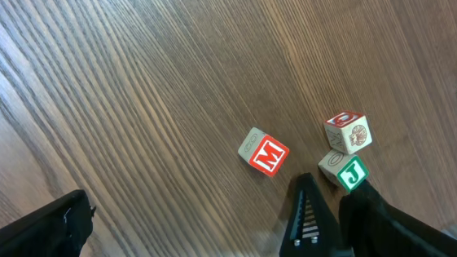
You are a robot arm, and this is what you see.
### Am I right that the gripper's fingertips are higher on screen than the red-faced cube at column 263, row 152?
No.

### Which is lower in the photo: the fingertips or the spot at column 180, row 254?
In the photo, the spot at column 180, row 254 appears lower than the fingertips.

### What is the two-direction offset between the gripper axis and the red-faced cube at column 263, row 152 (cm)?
Move 3.9 centimeters right and 6.3 centimeters down.

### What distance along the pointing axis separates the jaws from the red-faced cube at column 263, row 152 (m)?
Estimated 0.123 meters.

